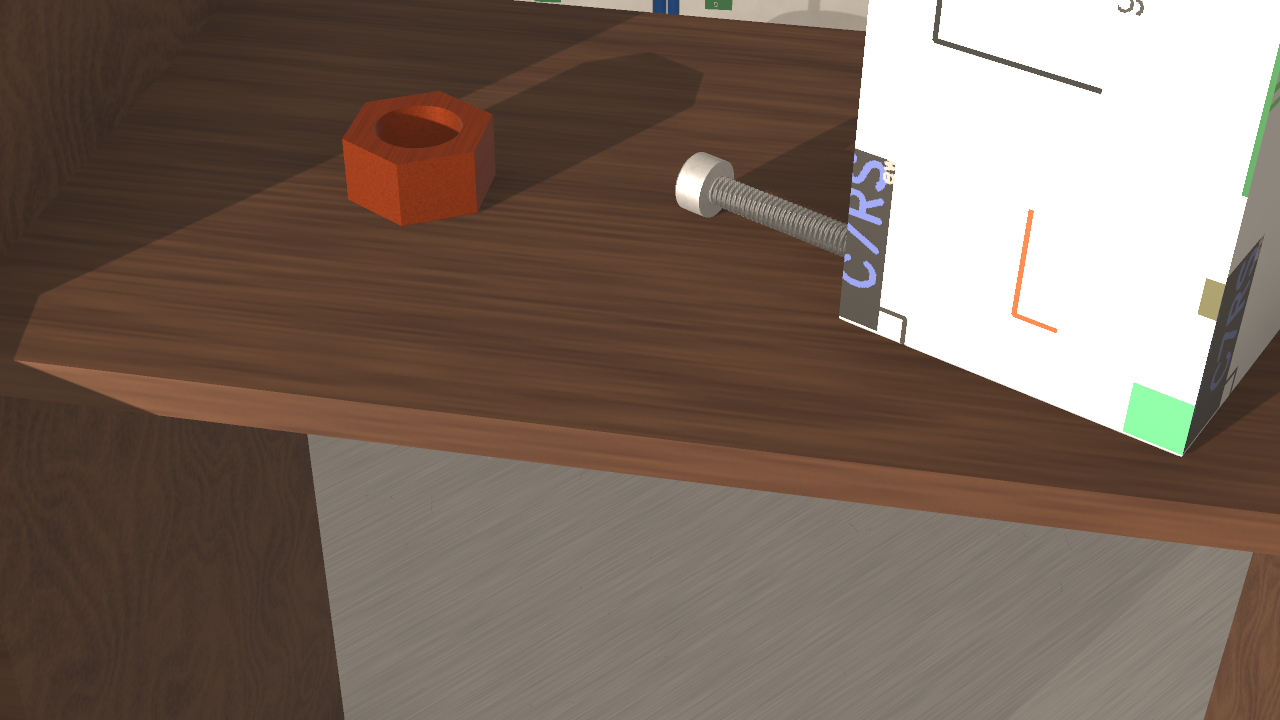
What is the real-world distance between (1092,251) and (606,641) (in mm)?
381

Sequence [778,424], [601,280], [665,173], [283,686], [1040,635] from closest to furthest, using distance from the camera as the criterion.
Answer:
[778,424] → [601,280] → [665,173] → [283,686] → [1040,635]

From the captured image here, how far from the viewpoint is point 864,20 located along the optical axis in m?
2.759

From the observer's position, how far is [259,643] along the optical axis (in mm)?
485

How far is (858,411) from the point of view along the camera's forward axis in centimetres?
28.7

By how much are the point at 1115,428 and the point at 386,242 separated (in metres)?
0.136

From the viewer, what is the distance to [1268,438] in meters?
0.282

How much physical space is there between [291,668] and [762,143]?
244 mm

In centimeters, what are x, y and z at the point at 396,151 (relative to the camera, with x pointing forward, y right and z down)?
(32.7, -4.5, -3.9)

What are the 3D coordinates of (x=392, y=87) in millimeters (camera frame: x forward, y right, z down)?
(376, -53, -59)

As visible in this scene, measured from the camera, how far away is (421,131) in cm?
34.5

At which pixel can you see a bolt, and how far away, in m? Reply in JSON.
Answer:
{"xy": [719, 191], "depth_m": 0.329}

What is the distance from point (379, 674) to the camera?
0.609 meters

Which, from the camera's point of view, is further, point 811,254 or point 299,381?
point 811,254

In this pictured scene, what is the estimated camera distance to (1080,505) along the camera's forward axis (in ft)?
0.897

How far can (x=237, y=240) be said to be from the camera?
12.86 inches

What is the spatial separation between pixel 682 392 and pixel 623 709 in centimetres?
32.7

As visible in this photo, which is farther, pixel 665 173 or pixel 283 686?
pixel 283 686
